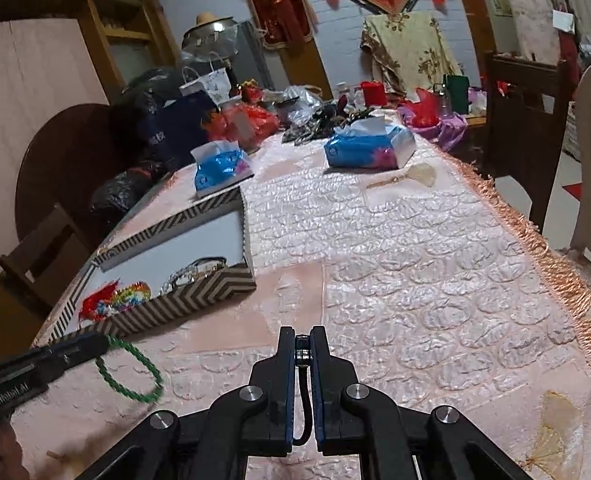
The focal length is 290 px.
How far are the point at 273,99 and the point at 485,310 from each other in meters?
1.11

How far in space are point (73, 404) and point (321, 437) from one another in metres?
0.34

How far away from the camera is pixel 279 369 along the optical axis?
3.46 inches

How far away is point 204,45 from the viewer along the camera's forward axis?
1.64 metres

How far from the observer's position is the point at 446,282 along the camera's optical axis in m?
0.22

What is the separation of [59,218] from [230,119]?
76.7 centimetres

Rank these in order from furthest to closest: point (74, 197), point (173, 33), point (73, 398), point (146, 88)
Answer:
point (173, 33) → point (146, 88) → point (74, 197) → point (73, 398)

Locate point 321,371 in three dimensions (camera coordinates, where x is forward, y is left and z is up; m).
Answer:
(0.085, -0.008, -0.042)

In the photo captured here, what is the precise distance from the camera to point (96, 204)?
2.874ft

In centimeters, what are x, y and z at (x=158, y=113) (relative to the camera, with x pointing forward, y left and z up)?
(87.3, 48.1, 46.0)

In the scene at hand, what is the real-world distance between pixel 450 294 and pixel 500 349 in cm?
6.6

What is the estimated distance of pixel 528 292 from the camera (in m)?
0.18

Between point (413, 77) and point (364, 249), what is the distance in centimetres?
290.1

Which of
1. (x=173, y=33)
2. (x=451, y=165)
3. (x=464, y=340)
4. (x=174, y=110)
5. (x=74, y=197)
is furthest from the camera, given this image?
(x=173, y=33)

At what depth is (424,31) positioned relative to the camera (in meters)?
2.13

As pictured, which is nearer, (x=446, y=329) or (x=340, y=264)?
(x=446, y=329)

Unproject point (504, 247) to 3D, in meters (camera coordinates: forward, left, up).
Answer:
(0.224, -0.200, -0.003)

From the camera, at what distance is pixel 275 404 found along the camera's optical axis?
0.238ft

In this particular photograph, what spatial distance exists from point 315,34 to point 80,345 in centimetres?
300.5

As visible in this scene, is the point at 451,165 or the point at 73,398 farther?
the point at 451,165

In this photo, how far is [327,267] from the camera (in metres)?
0.29

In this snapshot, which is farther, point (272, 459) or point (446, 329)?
point (446, 329)

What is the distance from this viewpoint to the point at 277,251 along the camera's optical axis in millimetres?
338
